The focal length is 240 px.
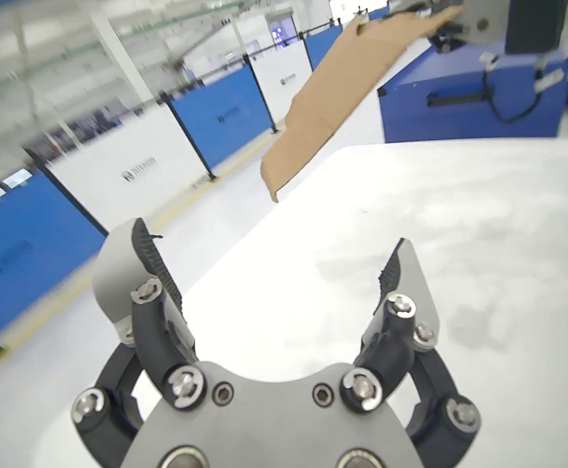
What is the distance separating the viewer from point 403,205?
45.8 cm

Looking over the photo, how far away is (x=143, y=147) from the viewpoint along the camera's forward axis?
249.0 centimetres

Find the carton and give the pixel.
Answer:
(330, 97)

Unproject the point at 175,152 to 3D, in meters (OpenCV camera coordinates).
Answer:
(-1.312, -0.986, 2.750)

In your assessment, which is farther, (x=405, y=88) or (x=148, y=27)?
(x=148, y=27)

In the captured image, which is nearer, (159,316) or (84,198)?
(159,316)

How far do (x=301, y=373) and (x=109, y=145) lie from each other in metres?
2.88

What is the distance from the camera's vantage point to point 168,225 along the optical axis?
2586 millimetres

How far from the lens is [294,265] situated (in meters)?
0.44

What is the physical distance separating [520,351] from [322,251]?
0.28 meters

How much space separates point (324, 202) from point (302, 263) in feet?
0.63

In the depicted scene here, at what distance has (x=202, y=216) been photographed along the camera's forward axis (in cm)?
243.2

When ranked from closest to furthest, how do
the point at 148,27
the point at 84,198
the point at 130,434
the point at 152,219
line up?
the point at 130,434, the point at 84,198, the point at 152,219, the point at 148,27

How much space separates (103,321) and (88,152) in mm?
1628

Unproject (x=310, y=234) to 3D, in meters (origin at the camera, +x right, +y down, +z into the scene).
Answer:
(0.054, 0.001, 0.492)

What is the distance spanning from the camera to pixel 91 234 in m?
2.28

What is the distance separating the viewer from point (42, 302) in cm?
207.2

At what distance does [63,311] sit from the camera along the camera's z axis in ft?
6.68
